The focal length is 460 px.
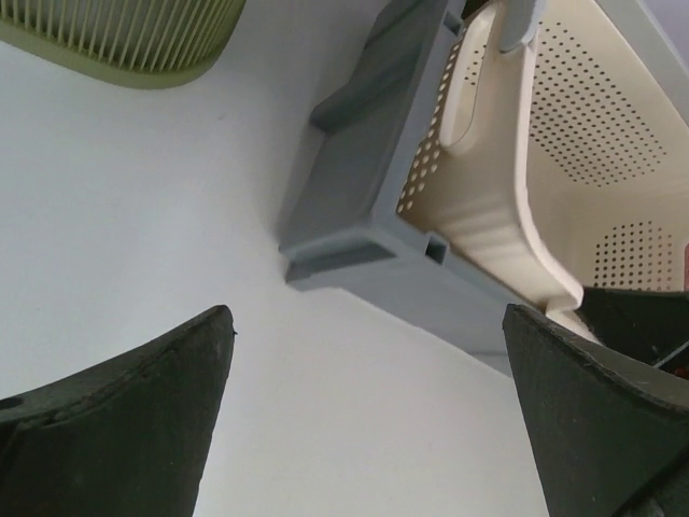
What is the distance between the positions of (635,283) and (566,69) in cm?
25.4

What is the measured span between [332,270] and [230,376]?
0.110 meters

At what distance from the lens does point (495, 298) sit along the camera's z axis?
0.974 ft

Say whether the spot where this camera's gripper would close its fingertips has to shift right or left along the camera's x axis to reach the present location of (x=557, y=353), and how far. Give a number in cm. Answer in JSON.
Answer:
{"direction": "right", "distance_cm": 4.2}

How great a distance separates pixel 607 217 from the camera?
1.851ft

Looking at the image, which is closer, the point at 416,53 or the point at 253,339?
the point at 416,53

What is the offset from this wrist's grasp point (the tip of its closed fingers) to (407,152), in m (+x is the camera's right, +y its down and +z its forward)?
(0.028, -0.079, 0.112)

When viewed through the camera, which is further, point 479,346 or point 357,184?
point 479,346

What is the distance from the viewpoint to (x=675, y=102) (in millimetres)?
448

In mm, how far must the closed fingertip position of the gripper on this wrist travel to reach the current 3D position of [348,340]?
257

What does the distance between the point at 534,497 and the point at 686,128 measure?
437 millimetres

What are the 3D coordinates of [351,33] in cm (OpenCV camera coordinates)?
(0.7, -21.8, 44.8)

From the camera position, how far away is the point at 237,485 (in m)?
0.336

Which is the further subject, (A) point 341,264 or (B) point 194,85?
(B) point 194,85

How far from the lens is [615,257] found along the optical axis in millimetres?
539

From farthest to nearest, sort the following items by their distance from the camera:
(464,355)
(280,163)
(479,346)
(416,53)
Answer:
(464,355), (479,346), (280,163), (416,53)

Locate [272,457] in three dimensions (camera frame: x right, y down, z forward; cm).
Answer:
(-5.4, 15.1, 35.3)

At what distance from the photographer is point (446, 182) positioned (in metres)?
0.298

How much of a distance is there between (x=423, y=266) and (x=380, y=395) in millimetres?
180

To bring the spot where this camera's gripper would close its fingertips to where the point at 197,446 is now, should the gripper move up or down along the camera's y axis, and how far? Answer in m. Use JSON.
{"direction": "down", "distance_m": 0.030}

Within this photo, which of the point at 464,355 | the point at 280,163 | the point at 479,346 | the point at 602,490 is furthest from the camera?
the point at 464,355

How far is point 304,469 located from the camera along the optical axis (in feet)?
1.197

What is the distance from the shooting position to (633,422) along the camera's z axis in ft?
0.242

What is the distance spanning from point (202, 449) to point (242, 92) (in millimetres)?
318

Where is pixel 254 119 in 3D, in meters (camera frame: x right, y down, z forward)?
(-0.073, -0.113, 0.381)

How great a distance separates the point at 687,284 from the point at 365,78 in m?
0.408

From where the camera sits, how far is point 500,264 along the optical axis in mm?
287
